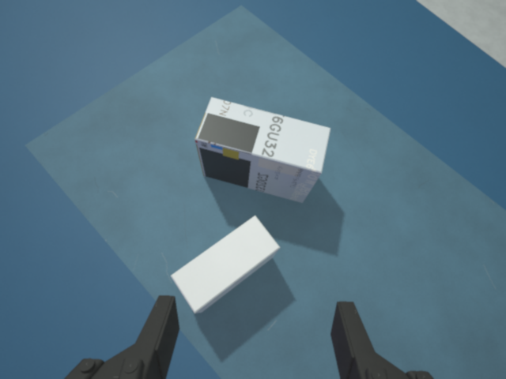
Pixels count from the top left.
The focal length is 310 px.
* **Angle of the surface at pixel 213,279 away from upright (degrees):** 90
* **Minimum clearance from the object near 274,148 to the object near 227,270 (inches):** 1.4
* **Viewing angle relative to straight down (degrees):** 22
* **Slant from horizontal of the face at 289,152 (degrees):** 0
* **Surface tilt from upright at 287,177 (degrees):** 0
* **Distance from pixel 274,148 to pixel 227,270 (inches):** 3.4
